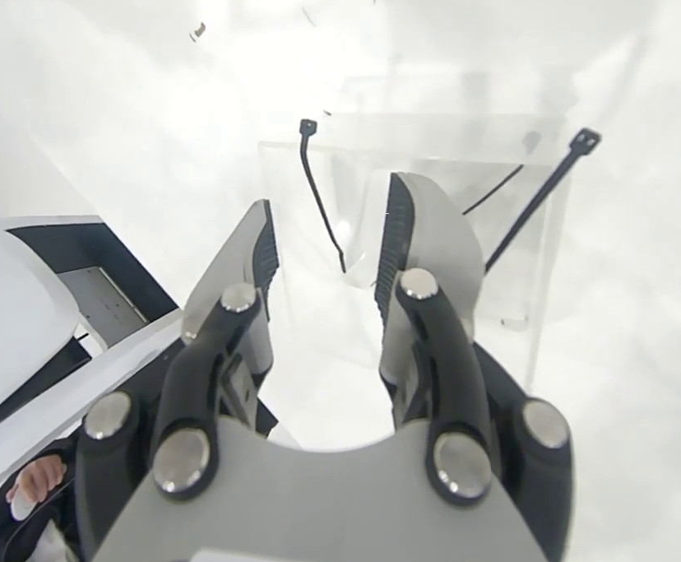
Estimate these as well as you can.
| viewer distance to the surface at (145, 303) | 0.682 m |
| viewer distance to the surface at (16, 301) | 0.326 m |
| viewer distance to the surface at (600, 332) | 0.148 m |
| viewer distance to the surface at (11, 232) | 0.373 m |
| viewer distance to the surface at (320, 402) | 0.275 m |
